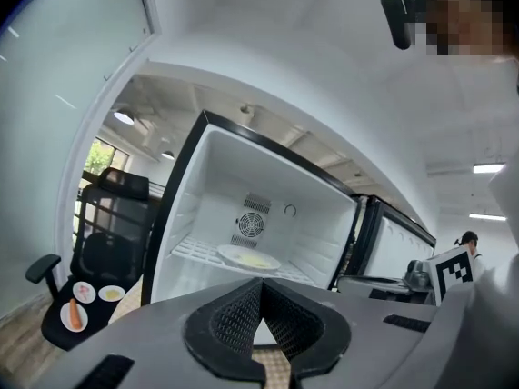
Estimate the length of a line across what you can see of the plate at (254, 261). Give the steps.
Actual size ≈ 16.6 cm
Opposite edges: (217, 250), (280, 266)
Apparent size = √((280 − 217)² + (266 − 250)²) = 65 px
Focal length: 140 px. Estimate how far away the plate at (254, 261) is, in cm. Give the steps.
Depth = focal length × actual size / apparent size = 140 × 16.6 / 65 = 35.8 cm
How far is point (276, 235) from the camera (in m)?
0.476
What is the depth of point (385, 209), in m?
0.259
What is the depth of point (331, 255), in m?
0.321
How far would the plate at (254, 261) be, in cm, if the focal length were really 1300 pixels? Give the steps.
Depth = focal length × actual size / apparent size = 1300 × 16.6 / 65 = 332.0 cm
